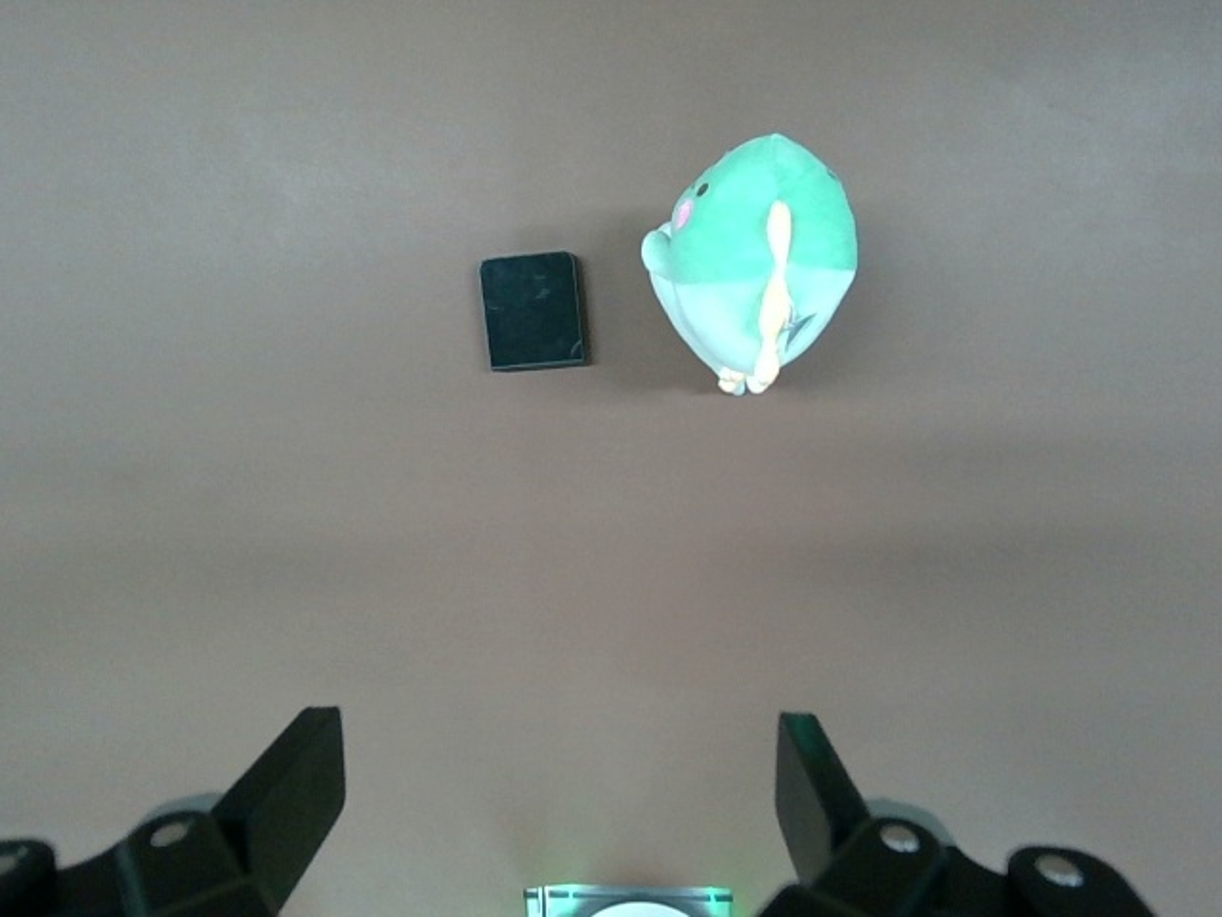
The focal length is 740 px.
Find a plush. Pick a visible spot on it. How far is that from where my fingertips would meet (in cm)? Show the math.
Where the fingertips would meet: pixel (567, 730), depth ≈ 16.4 cm
Plush: pixel (753, 258), depth ≈ 37.9 cm
Forward = object depth - fingertip depth = 37.9 - 16.4 = 21.5 cm
Right of the fingertips ≈ 8.1 cm
Down from the fingertips ≈ -16.4 cm
Total distance = sqrt(forward^2 + right^2 + down^2) = sqrt(21.5^2 + 8.1^2 + (-16.4)^2) = 28.2 cm
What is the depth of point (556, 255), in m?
0.546
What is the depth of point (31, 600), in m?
0.641
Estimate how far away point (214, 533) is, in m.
0.619
